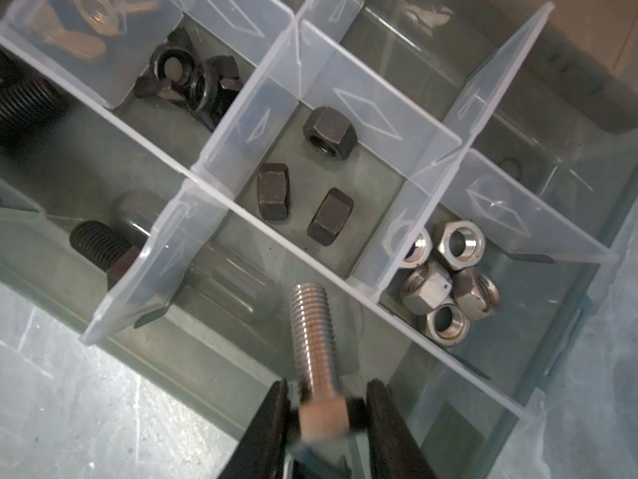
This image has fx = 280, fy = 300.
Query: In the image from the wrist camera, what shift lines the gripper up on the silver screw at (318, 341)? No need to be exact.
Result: Left: 0 centimeters, then up: 2 centimeters.
